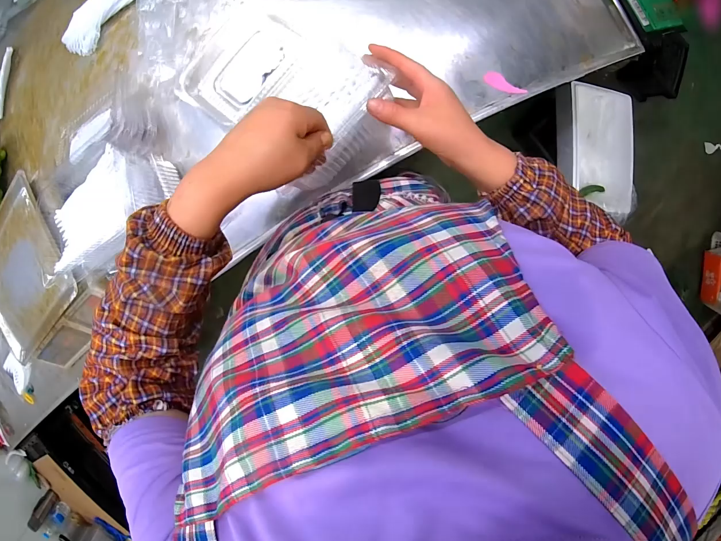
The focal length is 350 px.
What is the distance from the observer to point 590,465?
11.3cm

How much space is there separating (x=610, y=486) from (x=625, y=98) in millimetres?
1169

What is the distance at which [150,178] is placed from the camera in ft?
1.272

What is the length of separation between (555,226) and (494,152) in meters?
0.091

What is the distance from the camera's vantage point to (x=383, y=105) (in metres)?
0.301

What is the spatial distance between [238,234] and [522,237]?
1.285 ft

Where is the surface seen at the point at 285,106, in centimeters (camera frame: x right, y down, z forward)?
(-5.9, -13.1, 25.4)

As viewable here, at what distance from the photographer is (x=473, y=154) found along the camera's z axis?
0.300 metres

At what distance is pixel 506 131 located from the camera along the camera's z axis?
3.569 ft

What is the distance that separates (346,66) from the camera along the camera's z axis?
1.138 feet

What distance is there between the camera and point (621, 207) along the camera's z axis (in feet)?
2.839

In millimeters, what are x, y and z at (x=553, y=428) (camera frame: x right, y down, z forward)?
(88, 70, 130)

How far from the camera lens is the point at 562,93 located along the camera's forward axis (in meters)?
0.862

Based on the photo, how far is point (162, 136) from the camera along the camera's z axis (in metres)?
0.443

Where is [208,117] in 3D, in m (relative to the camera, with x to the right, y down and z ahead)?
(-0.211, -0.218, 0.428)

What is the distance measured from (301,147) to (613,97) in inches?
42.09

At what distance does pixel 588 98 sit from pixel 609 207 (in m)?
0.343
